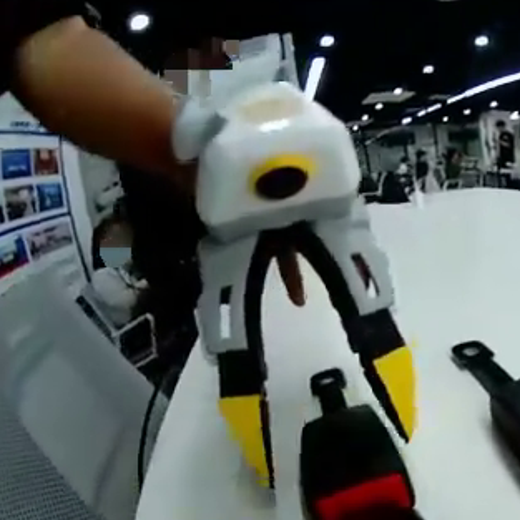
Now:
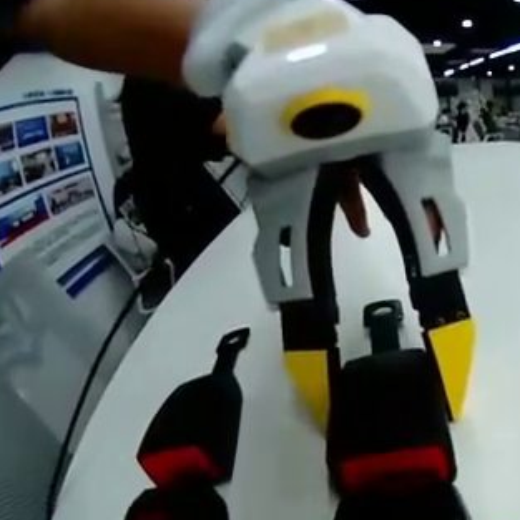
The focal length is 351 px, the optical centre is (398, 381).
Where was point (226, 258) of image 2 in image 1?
hidden
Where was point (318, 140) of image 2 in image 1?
moved
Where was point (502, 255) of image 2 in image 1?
out of view
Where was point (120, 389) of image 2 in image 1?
[182, 437]
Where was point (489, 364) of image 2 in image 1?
out of view
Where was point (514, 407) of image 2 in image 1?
out of view
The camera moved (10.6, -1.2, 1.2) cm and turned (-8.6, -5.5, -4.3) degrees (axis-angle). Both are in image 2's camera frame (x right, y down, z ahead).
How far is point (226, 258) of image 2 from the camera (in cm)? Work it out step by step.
Match in image 1: hidden, so can't triangulate
Depth by eye ≈ 46.6 cm
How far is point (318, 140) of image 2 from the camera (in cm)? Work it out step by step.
Match in image 1: it moved, so can't triangulate
Depth by eye ≈ 8.7 cm
